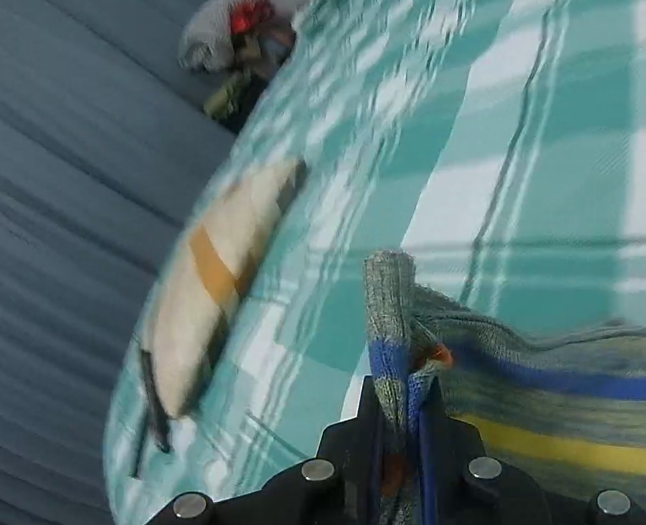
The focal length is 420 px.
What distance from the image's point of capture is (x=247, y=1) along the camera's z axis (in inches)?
71.99

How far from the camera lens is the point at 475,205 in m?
0.263

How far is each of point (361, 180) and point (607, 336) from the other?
12.17 inches

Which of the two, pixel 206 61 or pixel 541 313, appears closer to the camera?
pixel 541 313

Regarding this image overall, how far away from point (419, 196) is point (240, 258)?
26.8cm

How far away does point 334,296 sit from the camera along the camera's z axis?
13.62 inches

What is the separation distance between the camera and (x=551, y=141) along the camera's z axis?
230mm

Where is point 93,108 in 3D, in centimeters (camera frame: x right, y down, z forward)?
(-113.4, -72.9, 167.1)

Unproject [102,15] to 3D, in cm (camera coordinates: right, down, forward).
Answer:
(-122.5, -127.9, 166.7)

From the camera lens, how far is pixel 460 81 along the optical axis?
369mm

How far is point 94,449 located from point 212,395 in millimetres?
1792

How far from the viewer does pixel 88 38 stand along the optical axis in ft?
5.282

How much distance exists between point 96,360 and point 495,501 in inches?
80.82

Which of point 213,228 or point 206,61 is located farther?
point 206,61

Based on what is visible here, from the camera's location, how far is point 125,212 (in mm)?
1805

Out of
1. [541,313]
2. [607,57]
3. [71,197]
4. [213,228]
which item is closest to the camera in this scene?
[541,313]

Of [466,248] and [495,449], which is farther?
[466,248]

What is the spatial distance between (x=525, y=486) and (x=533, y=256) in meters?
0.163

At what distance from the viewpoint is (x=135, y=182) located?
5.964 ft

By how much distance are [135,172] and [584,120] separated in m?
1.954

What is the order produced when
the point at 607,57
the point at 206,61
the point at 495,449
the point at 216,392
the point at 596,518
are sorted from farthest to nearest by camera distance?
the point at 206,61 > the point at 216,392 > the point at 607,57 > the point at 495,449 > the point at 596,518

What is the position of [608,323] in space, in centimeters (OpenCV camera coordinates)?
(12.2, 2.6, 14.6)

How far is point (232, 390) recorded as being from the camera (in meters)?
0.411
